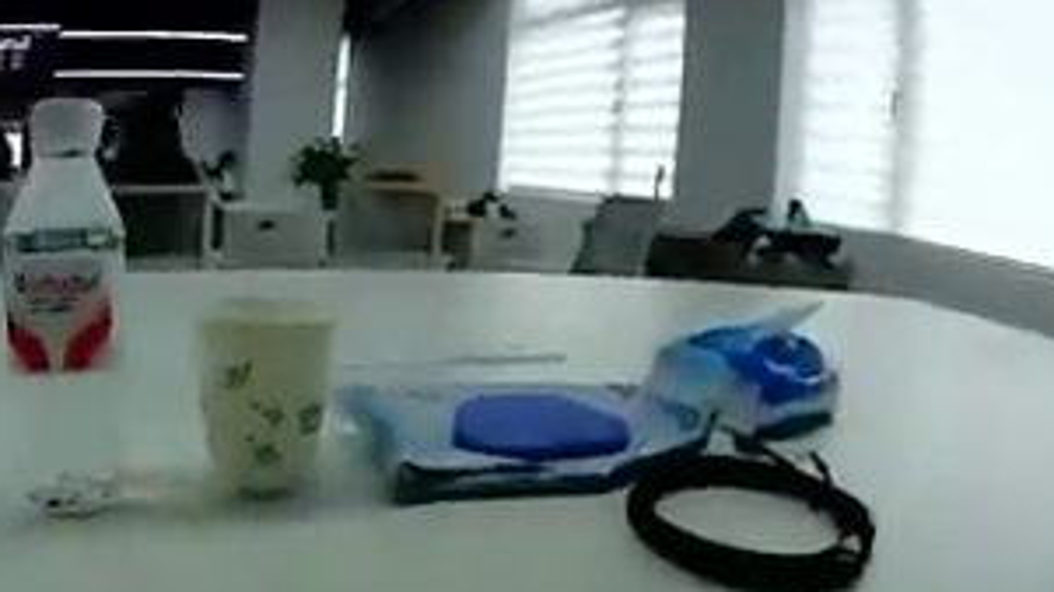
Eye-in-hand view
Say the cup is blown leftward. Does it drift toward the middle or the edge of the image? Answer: the edge
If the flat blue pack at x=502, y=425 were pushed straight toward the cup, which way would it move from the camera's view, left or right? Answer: left
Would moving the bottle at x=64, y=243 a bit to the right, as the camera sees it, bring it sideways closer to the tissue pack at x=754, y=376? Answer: yes
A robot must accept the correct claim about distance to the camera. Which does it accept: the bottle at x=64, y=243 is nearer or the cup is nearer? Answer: the cup is nearer
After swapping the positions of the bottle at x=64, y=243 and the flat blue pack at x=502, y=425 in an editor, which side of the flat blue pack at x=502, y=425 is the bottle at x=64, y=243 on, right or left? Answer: right
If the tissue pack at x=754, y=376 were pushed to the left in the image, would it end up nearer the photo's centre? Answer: yes
